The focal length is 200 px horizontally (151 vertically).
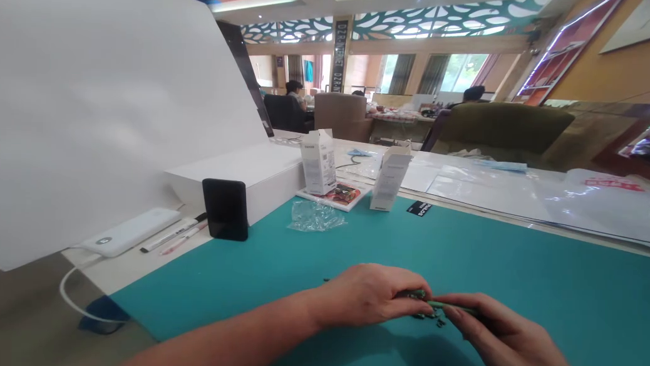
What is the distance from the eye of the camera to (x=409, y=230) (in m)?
0.461

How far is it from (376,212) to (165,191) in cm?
55.8

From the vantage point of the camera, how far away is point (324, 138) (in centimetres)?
51.6

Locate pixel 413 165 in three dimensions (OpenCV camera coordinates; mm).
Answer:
(414, -106, 922)

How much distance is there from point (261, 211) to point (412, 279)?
0.449m

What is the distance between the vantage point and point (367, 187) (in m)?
0.655

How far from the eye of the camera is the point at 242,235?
40.6cm

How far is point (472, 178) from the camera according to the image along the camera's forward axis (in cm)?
80.0

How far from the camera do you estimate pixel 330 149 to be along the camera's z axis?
0.540 meters

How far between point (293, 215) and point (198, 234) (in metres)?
0.208

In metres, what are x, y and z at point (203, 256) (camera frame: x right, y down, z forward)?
(-0.233, 0.187, 0.370)

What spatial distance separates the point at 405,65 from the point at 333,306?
7.724m

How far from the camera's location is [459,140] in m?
1.633

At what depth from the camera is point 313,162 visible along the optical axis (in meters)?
0.517

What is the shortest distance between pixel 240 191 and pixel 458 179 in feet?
2.626

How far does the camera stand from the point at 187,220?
1.534 feet

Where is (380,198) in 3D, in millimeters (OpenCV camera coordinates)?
(143, 52, 502)

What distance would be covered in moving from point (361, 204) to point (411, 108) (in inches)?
156.04
